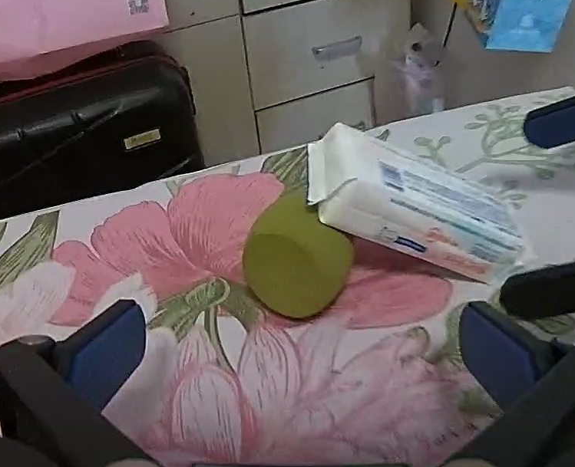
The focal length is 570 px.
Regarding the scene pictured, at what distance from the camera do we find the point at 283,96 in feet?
3.40

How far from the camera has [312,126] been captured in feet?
3.62

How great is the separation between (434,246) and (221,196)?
112 millimetres

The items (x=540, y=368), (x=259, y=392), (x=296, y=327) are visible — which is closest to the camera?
(x=540, y=368)

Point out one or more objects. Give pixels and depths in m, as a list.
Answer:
- black suitcase (68,139): 0.667 m
- green soft cylinder (296,264): 0.199 m
- floral tablecloth (291,393): 0.187 m

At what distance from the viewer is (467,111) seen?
32.4 centimetres

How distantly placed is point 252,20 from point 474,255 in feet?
2.67

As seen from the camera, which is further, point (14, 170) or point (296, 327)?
point (14, 170)

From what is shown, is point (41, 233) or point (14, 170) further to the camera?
point (14, 170)

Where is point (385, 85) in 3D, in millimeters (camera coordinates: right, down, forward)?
(185, -277, 1044)

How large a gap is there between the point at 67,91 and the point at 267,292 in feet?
1.92

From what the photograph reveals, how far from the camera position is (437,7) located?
95.9 centimetres

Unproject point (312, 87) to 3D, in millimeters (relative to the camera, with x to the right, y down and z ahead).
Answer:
(47, -273, 1052)

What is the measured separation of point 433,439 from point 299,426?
43 millimetres

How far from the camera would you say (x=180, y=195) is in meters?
0.28

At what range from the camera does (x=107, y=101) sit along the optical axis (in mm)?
677

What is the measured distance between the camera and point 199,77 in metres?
0.94

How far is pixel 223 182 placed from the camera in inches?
11.08
